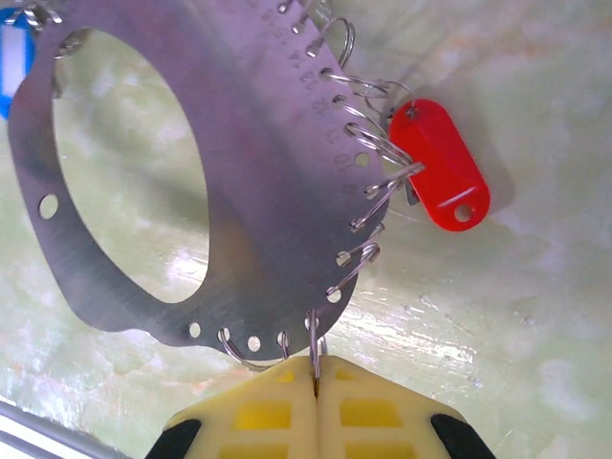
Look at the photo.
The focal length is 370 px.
Q: Work out how long the red tag at 451,188 is. In m, please. Answer in a sentence.
A: Physically, the red tag at 451,188 is about 0.046 m in length.
Q: Straight-line distance, the blue tag at 17,52 to the red tag at 451,188, in m? Answer in a sentence.
A: Taking depth into account, the blue tag at 17,52 and the red tag at 451,188 are 0.188 m apart.
Q: checking depth order, the red tag at 451,188 or the blue tag at 17,52 nearer the camera? Answer in a sentence.
A: Weighing the red tag at 451,188 against the blue tag at 17,52 for camera distance, the nearer is the red tag.
Q: Judging by the image, how wide do you think the red tag at 451,188 is, in m? Answer in a sentence.
A: The width across the red tag at 451,188 works out to 0.020 m.
